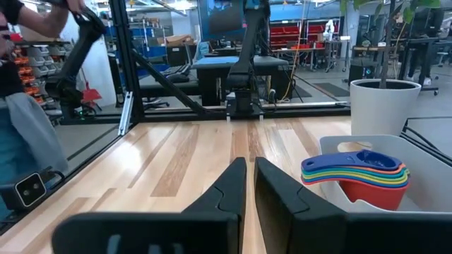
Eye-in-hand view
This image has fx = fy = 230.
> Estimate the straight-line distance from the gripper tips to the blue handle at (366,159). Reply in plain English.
The blue handle at (366,159) sits 11.5 in from the gripper's fingertips.
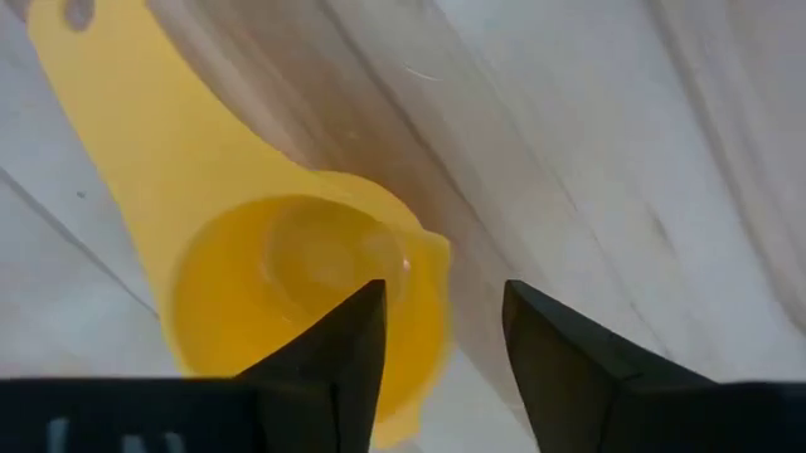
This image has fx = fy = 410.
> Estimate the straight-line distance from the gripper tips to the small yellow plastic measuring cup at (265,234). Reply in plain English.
The small yellow plastic measuring cup at (265,234) sits 2.7 in from the gripper's fingertips.
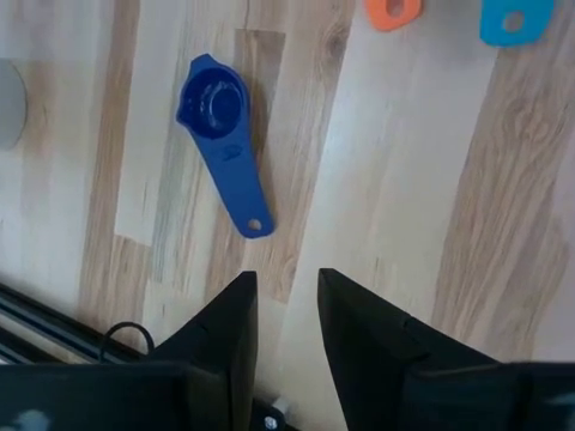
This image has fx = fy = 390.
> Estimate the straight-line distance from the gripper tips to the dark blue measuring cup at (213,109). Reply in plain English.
The dark blue measuring cup at (213,109) sits 8.3 in from the gripper's fingertips.
